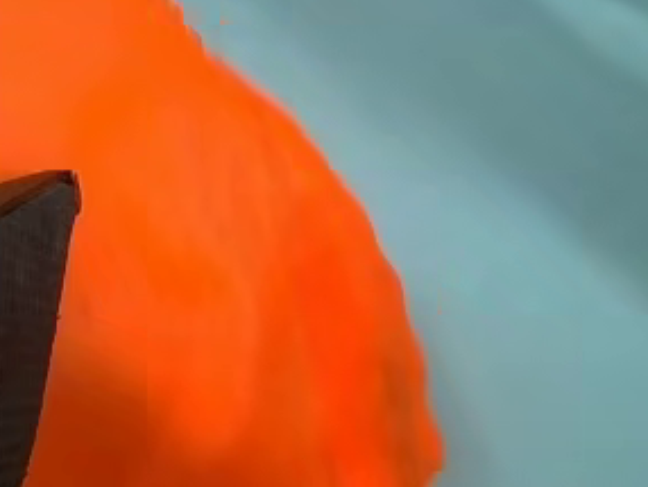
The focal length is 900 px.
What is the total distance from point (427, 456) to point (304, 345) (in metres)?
0.03

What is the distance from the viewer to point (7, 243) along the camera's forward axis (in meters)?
0.08

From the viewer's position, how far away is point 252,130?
178 millimetres

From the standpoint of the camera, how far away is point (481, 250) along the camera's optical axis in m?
0.20

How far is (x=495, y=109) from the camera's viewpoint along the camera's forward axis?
23.6 cm

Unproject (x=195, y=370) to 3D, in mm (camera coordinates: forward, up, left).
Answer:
(149, -20, 21)

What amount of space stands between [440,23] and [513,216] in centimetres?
6.7

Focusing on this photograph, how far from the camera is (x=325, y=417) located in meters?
0.16

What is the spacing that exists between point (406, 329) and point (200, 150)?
5.2 cm

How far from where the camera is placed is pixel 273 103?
0.19 meters

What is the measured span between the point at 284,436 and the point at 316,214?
45 millimetres

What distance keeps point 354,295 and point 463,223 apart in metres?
0.04

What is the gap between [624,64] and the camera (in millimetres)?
270

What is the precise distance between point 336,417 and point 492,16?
0.15 m

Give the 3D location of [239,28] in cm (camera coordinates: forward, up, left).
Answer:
(22.0, 5.4, 2.1)

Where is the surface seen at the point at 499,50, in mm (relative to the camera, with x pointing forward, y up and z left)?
(253, 55, -50)

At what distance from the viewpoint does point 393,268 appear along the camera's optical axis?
0.19 metres

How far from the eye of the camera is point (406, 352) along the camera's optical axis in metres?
0.17
